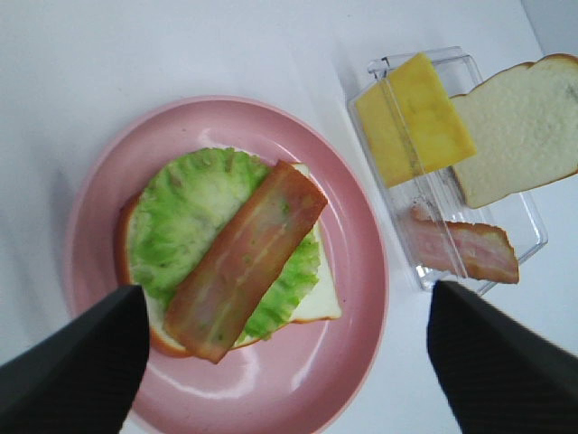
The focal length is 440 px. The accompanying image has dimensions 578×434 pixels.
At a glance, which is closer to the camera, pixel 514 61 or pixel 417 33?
pixel 417 33

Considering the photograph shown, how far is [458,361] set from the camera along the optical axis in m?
0.10

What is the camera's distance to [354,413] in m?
0.32

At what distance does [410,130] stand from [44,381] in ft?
1.00

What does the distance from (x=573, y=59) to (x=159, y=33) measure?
12.43 inches

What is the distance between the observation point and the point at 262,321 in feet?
0.87

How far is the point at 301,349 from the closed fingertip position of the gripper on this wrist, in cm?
19.2

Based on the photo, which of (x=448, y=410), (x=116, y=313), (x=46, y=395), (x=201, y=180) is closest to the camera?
(x=46, y=395)

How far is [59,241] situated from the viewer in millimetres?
239

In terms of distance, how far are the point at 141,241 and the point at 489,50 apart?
1.615 ft

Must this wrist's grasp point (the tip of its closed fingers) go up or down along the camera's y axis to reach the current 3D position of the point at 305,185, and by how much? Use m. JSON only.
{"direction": "up", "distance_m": 0.039}

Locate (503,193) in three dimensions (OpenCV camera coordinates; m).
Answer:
(0.195, -0.004, 0.405)

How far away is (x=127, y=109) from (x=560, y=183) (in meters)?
0.53

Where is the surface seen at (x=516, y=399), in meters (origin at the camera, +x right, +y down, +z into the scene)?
(0.041, 0.036, 0.081)

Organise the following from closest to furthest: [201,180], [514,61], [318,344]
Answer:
[201,180] → [318,344] → [514,61]

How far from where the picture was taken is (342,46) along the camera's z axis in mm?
398

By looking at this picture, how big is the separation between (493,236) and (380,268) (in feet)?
0.26

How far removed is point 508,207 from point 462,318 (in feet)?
1.24

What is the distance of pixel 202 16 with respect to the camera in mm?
320

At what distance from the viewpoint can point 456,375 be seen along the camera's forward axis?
0.346 feet

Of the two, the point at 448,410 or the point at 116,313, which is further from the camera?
the point at 448,410

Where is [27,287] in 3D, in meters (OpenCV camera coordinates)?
(-0.131, 0.046, 0.227)

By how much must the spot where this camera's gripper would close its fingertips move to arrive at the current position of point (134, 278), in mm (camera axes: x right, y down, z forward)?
(-79, 10, 111)

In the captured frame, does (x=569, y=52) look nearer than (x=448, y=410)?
No

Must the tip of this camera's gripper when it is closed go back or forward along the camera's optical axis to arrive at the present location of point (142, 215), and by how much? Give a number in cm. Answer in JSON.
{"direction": "forward", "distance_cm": 11.6}

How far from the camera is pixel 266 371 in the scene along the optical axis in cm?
28.2

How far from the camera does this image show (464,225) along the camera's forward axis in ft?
1.06
